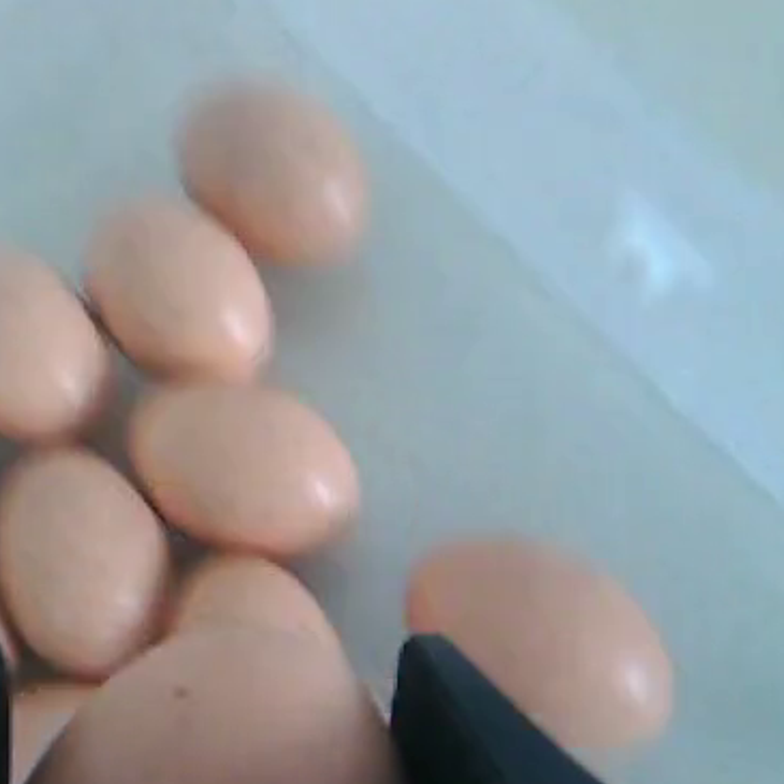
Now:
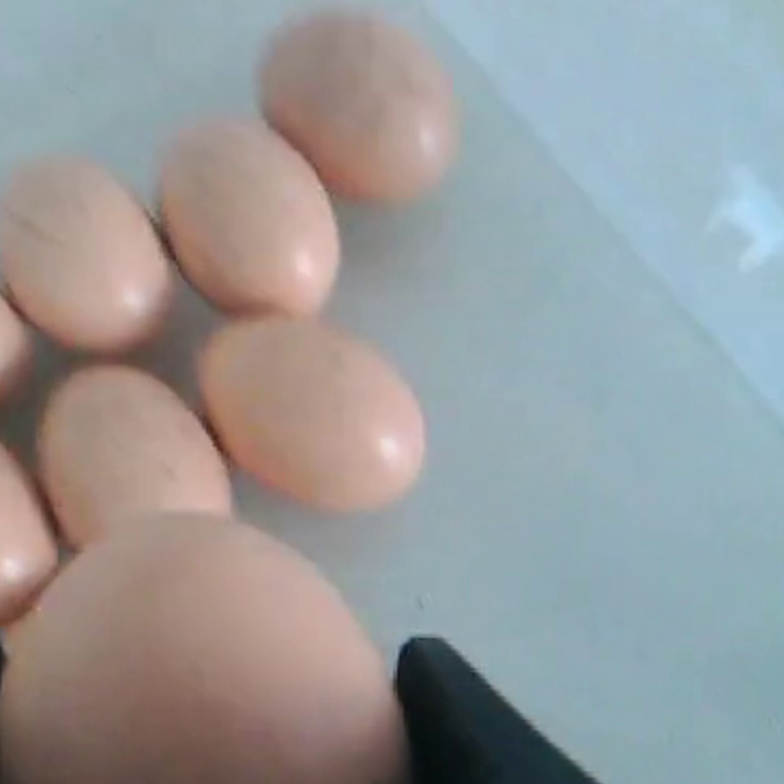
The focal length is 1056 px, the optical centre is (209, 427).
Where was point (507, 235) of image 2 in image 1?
[431, 280]
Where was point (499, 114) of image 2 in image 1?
[411, 167]
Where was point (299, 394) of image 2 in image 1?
[238, 457]
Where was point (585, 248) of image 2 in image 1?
[506, 285]
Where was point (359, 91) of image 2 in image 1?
[268, 162]
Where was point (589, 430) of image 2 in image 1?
[528, 461]
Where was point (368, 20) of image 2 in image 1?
[270, 95]
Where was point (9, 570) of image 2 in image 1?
out of view
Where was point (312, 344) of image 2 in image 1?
[246, 409]
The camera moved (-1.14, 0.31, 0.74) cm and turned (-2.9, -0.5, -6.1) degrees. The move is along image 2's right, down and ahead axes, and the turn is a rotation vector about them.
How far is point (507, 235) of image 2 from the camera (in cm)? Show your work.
Match in image 1: (431, 280)
Lens distortion: small
Without the rotation = (431, 280) rotated by (2.9, 0.5, 6.1) degrees = (460, 250)
Disparity in x = 460 - 507 = -47 px
Pixels from centre = 460 - 209 = 251 px
Depth = (focal length · move right - pixels from centre · move ahead) / disparity = (1056 · (-1.14) - 251 · 0.74) / (-47) = (-1203.84 - 185.74) / (-47) = -1389.58 / (-47) = 29.6 cm
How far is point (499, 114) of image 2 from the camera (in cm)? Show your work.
Match in image 1: (411, 167)
Lens distortion: small
Without the rotation = (411, 167) rotated by (2.9, 0.5, 6.1) degrees = (453, 133)
Disparity in x = 453 - 499 = -46 px
Pixels from centre = 453 - 209 = 244 px
Depth = (focal length · move right - pixels from centre · move ahead) / disparity = (1056 · (-1.14) - 244 · 0.74) / (-46) = (-1203.84 - 180.56) / (-46) = -1384.4 / (-46) = 30.1 cm
